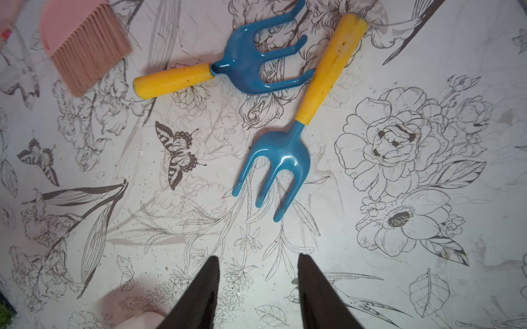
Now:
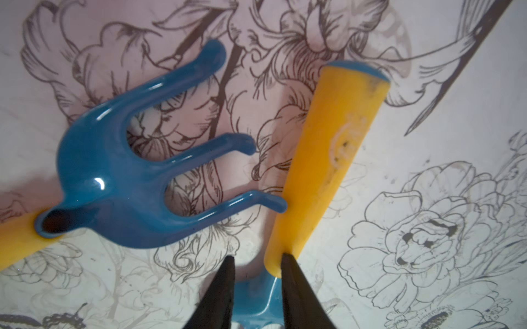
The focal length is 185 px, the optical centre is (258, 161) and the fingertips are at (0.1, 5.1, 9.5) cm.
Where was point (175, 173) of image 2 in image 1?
[267, 59]
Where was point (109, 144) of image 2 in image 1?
[246, 40]
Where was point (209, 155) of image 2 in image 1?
[282, 53]
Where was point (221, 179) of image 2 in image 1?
[284, 71]
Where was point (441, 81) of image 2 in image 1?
[404, 38]
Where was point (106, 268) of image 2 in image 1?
[216, 109]
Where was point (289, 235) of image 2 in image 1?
[311, 95]
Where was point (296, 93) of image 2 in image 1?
[329, 33]
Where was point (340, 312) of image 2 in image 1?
[331, 183]
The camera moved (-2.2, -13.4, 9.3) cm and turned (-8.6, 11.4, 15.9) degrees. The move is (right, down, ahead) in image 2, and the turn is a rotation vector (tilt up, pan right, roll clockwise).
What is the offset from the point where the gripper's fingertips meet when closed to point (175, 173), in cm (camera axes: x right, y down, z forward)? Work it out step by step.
Same point in image 1: (267, 59)
Lens distortion: small, but non-square pixels can throw off triangulation
Estimated depth ~ 9.1 cm
Right of the camera = (x - centre x) * depth / focal length = (175 - 258) * 9.1 / 185 = -4.1 cm
Down from the camera = (y - centre y) * depth / focal length = (173 - 161) * 9.1 / 185 = 0.6 cm
Offset = (right, down, depth) - fingertips = (-4.1, 0.6, 9.1) - (0.1, 5.1, 9.5) = (-4.2, -4.5, -0.4) cm
Between the fingers? no
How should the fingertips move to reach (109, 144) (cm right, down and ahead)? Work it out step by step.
Same point in image 1: (246, 40)
Lens distortion: small, but non-square pixels can throw off triangulation
Estimated depth ~ 8.2 cm
Right of the camera = (x - centre x) * depth / focal length = (109 - 258) * 8.2 / 185 = -6.6 cm
Down from the camera = (y - centre y) * depth / focal length = (144 - 161) * 8.2 / 185 = -0.8 cm
Offset = (right, down, depth) - fingertips = (-6.6, -0.8, 8.2) - (0.1, 5.1, 9.5) = (-6.7, -5.9, -1.3) cm
Between the fingers? no
